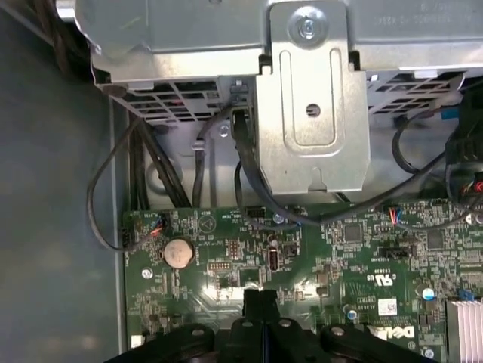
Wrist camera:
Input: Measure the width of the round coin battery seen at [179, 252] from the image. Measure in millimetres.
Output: Close to 20 millimetres.
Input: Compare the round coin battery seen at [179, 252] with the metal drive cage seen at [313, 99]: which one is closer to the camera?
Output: Closer: the metal drive cage
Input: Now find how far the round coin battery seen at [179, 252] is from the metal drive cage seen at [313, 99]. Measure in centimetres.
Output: Just about 13.4 centimetres.
